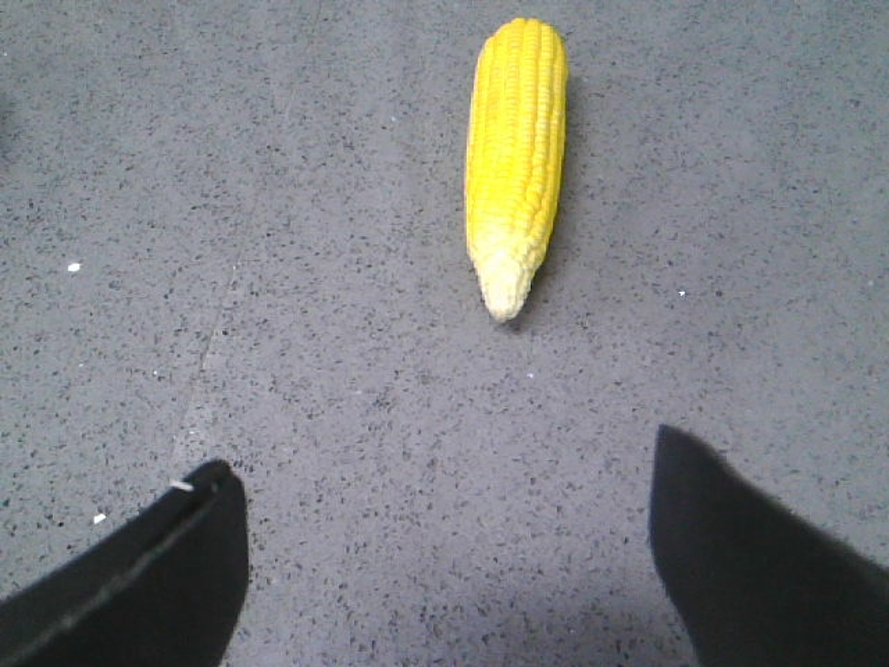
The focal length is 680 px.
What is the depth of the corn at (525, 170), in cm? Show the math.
True size ≈ 4.5 cm
Opposite edges: (466, 167), (561, 173)
Apparent size = sqrt((561 - 466)^2 + (173 - 167)^2) = 95 px
Distance = focal length * true size / apparent size = 680 * 4.5 / 95 = 32.2 cm
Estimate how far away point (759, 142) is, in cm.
38.5
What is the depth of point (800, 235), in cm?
34.7
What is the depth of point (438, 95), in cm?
41.2
